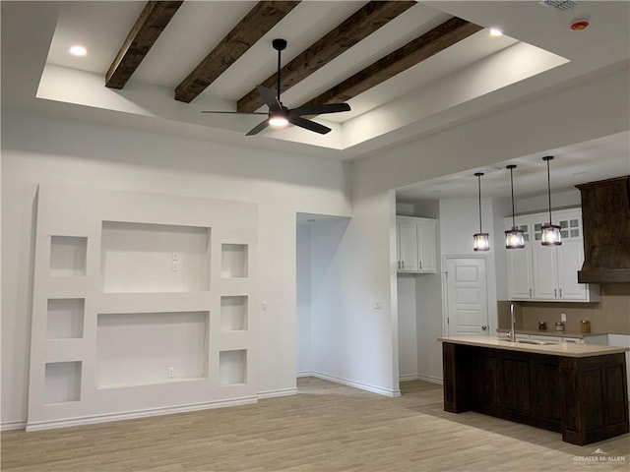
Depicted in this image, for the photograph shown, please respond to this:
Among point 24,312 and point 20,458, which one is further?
point 24,312

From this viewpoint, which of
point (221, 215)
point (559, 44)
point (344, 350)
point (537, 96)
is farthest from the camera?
point (344, 350)

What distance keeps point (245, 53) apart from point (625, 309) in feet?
19.7

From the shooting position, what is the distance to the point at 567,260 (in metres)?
7.46

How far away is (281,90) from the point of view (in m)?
5.74

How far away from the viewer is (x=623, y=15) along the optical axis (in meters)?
3.49

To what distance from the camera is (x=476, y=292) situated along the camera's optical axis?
8.16m

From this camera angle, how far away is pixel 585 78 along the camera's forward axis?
477 cm

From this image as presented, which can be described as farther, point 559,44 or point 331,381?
point 331,381

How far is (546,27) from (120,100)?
4333 millimetres

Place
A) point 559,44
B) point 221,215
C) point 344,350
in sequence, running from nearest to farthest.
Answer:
point 559,44 → point 221,215 → point 344,350

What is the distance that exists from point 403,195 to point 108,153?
168 inches

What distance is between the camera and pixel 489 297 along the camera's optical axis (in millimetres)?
8133

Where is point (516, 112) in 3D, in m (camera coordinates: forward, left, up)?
(5.53, -2.18, 1.34)

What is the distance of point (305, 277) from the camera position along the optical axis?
28.6ft

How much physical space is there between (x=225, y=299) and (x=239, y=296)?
7.2 inches

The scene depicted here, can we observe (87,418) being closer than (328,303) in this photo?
Yes

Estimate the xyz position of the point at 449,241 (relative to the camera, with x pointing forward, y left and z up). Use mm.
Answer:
(8297, -2179, -88)

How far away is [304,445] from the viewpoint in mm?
4871

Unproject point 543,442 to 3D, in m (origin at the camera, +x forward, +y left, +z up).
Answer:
(4.95, -2.21, -1.99)

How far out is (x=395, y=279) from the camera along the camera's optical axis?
7.16 metres

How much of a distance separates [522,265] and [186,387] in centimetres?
534

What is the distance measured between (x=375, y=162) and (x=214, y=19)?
365 cm
